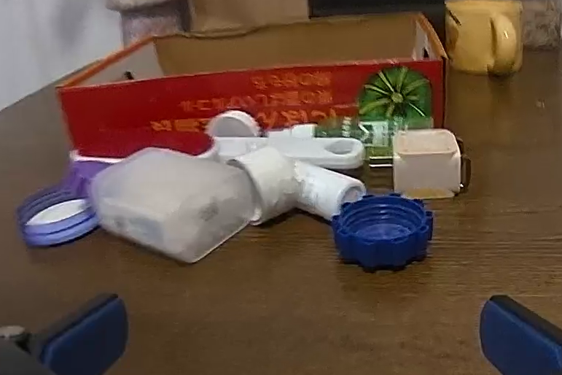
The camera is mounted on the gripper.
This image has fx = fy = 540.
* **the blue cap at (375,229) grip opening (m):** 0.05
* **the red cardboard box at (375,68) distance to camera (m):** 0.41
* **measured distance the blue cap at (375,229) to the red cardboard box at (375,68) (m):** 0.16
